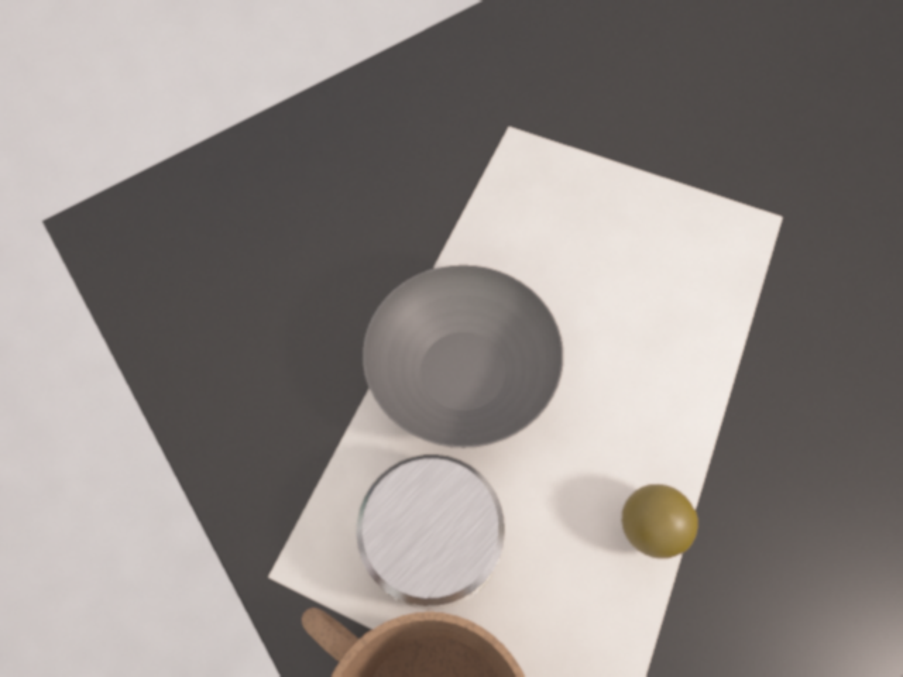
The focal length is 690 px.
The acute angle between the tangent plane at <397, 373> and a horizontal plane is 36 degrees.
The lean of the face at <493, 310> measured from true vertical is 53 degrees.
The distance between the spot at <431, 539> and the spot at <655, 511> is 12.6 cm.
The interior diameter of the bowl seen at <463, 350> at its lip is 12.4 cm.
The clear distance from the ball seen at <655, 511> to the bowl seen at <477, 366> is 7.0 cm.
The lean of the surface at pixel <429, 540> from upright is 90 degrees.
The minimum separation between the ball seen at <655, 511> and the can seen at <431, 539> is 6.9 cm.
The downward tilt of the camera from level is 65 degrees.
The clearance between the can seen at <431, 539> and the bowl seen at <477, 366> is 0.5 cm.
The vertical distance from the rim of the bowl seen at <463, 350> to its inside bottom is 3.2 cm.
